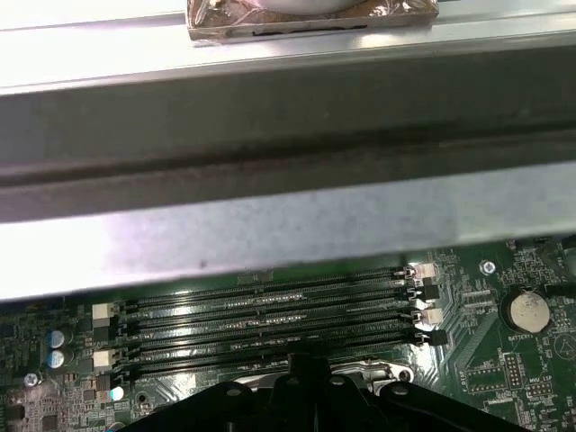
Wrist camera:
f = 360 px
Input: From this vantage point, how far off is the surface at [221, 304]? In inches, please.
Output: Approx. 7.0 in
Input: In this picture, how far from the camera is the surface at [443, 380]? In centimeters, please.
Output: Approx. 17.5 cm
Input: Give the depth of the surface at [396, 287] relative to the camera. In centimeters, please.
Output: Approx. 17.9 cm
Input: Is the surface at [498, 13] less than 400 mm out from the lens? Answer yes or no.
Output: Yes
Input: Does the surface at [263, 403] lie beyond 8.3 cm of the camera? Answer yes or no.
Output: Yes
